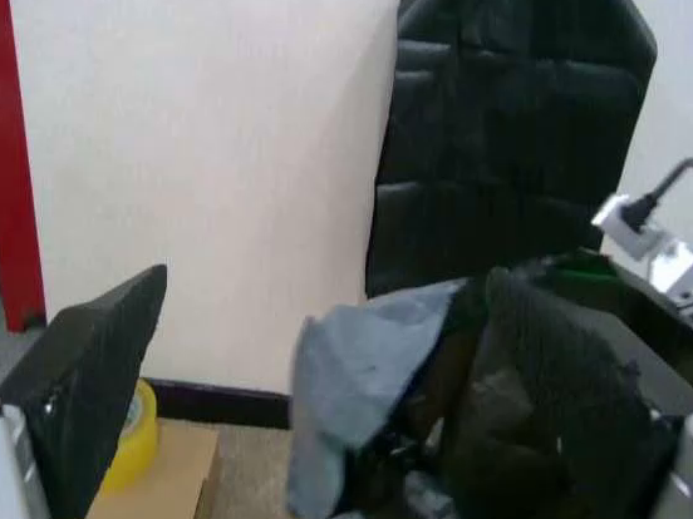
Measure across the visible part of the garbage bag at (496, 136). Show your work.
Real size ≈ 27.8 cm
Edge pixels: (388, 122), (626, 154)
Apparent size = √((626 − 388)² + (154 − 122)²) = 240 px
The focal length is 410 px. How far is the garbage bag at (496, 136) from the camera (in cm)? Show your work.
Distance from the camera = focal length × real size ÷ apparent size = 410 × 27.8 ÷ 240 = 47.5 cm
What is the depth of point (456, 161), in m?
0.487
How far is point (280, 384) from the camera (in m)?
0.615
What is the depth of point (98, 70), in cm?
51.1
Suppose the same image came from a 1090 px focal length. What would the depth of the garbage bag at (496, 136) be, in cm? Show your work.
Distance from the camera = focal length × real size ÷ apparent size = 1090 × 27.8 ÷ 240 = 126.3 cm
